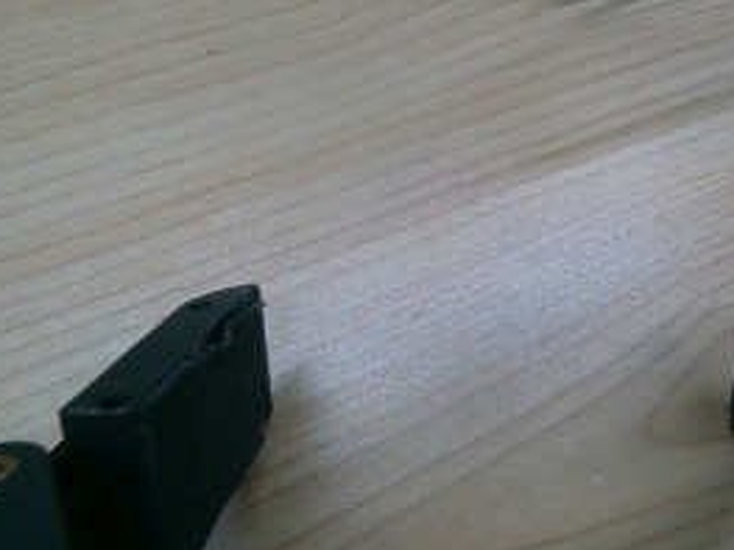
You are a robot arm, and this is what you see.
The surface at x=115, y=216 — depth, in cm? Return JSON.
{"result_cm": 13.7}
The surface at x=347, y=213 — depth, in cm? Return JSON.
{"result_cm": 13.0}
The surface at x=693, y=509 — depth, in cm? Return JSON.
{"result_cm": 9.3}
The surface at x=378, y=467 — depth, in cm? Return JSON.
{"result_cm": 10.4}
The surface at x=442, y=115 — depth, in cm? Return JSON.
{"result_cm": 14.1}
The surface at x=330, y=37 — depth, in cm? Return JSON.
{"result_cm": 15.7}
